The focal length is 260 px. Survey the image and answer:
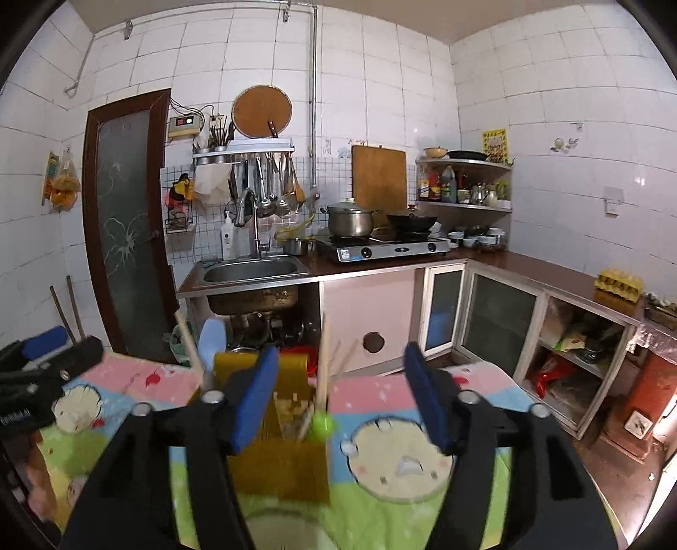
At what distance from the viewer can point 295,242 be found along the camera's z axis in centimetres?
151.5

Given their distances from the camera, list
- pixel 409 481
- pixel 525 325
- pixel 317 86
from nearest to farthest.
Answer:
1. pixel 409 481
2. pixel 525 325
3. pixel 317 86

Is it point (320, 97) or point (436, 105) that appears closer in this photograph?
point (320, 97)

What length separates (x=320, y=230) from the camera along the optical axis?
5.354 feet

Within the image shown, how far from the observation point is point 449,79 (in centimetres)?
171.2

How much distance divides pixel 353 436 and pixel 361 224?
1114 millimetres

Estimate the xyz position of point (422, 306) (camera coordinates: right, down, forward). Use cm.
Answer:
(46.7, 15.8, 140.1)

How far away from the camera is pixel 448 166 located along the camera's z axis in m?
1.693

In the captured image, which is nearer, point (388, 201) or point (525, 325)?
point (525, 325)

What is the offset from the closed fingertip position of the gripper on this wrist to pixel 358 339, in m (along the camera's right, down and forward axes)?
(0.100, 0.293, 1.230)

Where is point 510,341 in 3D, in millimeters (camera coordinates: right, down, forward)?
(943, 350, 1187)

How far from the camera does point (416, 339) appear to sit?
1.471 m

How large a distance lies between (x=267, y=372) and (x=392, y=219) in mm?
1491

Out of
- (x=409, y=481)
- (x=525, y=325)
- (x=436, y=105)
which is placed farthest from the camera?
(x=436, y=105)

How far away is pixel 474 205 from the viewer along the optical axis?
1581mm

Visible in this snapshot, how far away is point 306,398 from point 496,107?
2.287m

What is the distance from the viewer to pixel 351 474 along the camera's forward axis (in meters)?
0.261

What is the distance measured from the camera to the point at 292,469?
0.642 feet

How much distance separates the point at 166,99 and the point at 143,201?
666 millimetres

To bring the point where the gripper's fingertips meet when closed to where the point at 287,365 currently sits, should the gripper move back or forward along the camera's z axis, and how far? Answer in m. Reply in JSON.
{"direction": "forward", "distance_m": 0.123}

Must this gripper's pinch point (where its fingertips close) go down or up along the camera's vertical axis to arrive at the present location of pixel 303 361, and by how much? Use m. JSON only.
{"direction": "down", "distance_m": 0.049}

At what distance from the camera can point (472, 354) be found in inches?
56.92

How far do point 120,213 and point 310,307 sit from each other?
4.386 feet

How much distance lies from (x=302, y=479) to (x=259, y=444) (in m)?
0.066

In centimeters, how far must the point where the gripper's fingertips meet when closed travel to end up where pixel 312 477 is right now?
17.5

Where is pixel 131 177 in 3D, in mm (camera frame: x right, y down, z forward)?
(-1269, -616, 1125)

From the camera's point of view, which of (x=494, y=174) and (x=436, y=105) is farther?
(x=436, y=105)
